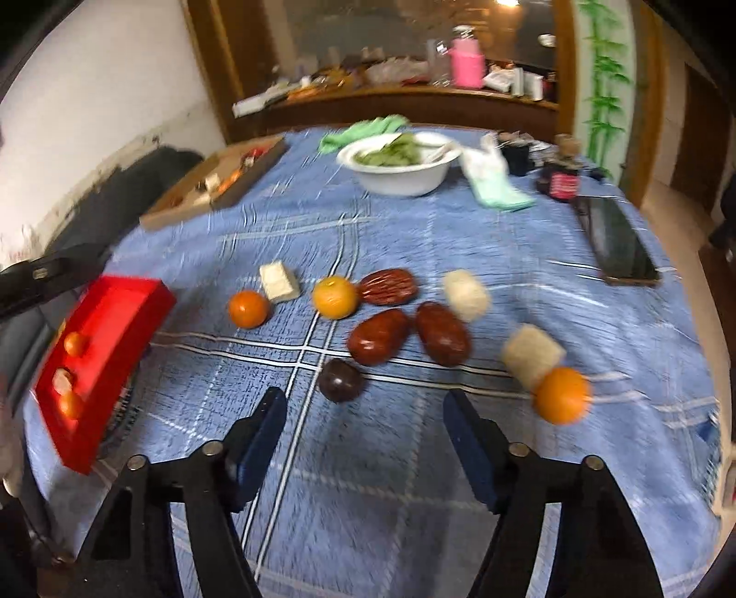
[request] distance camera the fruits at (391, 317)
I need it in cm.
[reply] 17.8 cm
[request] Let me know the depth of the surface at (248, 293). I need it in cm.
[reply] 21.3 cm
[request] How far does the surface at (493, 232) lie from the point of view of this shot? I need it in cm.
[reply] 25.2 cm
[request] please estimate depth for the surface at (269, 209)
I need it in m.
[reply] 0.338 m
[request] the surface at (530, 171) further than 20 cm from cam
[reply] yes
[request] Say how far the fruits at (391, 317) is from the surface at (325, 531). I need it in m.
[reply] 0.136 m
